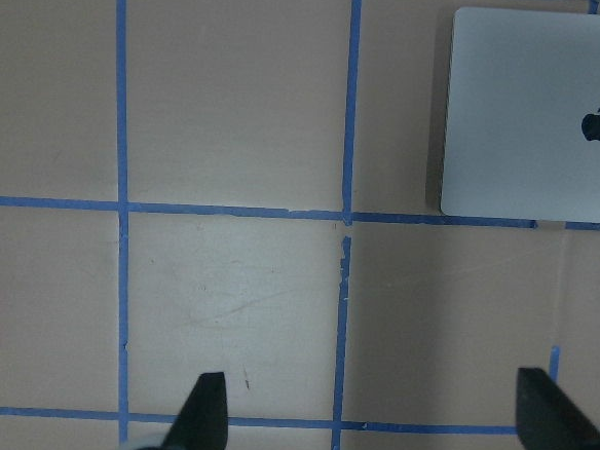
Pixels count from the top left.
In which direction and by how much should the end effector translate sideways to align with the notebook @ (551, 116)? Use cm. A rough figure will do. 21 centimetres right
how much up/down does the arm need to go, in the tool frame, to face the notebook @ (551, 116) straight on
Use cm. A rough figure will do. 12 centimetres up
Along the approach direction, how far is the notebook @ (551, 116) past the fingertips? Use cm. A rough figure will do. approx. 36 centimetres
